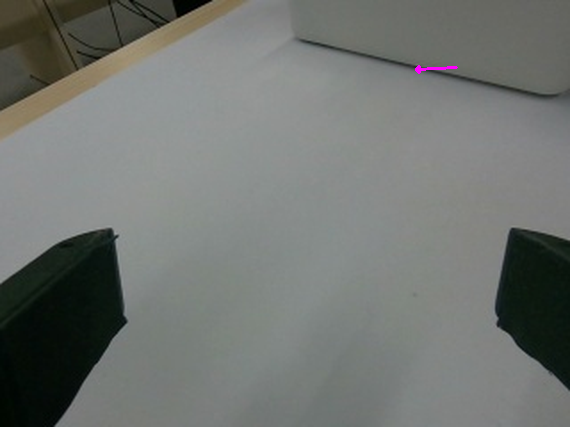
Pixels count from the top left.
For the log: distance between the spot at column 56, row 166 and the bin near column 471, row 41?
13.6 inches.
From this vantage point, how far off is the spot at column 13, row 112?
15.8 inches.
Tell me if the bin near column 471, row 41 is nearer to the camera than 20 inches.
Yes.
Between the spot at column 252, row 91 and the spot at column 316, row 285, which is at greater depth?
The spot at column 252, row 91.
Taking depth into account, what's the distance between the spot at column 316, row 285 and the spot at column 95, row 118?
10.2 inches.
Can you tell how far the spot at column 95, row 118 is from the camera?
13.4 inches.
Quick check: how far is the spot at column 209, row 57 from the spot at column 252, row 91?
3.6 inches.
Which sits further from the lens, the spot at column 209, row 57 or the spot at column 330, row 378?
The spot at column 209, row 57.
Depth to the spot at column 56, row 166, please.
11.7 inches.
